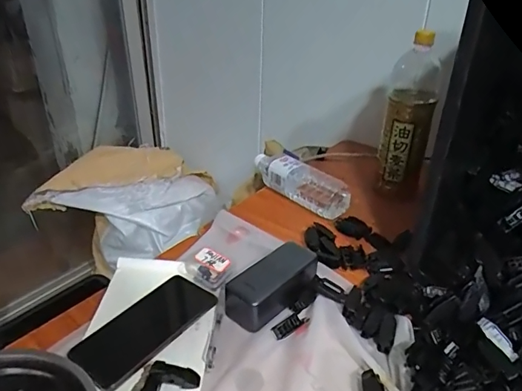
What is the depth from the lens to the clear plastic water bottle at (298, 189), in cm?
79.0
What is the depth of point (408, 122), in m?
0.716
